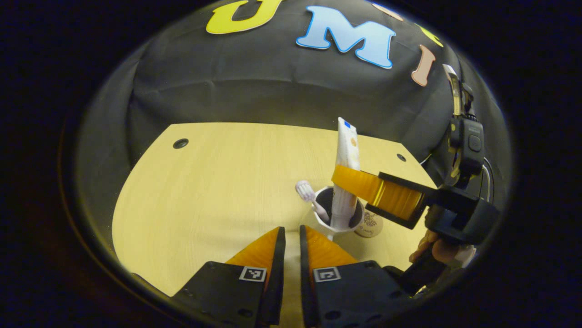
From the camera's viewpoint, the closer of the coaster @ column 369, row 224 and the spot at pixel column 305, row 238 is the spot at pixel column 305, row 238.
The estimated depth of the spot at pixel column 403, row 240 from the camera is 0.23 m.
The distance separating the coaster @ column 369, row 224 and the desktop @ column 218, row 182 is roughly 0.35 m.
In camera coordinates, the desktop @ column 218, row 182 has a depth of 0.29 m.
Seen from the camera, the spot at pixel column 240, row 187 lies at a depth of 0.29 m.
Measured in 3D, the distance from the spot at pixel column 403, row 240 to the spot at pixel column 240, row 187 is 0.42 m.
